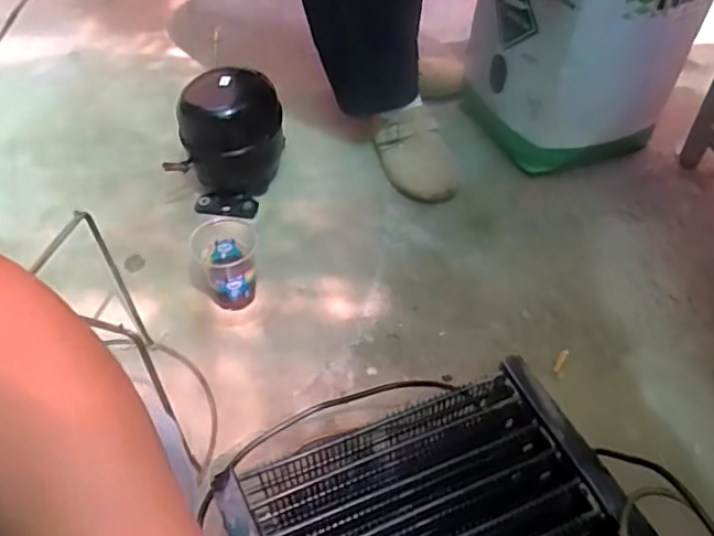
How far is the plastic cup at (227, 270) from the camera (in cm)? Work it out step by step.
Edge pixels: (224, 217), (224, 309)
True span ≈ 12.6 cm
Span in the image = 309 - 217 = 92 px
Focal length ≈ 640 px
Depth = focal length · true span / span in the image = 640 · 12.6 / 92 = 87.7 cm
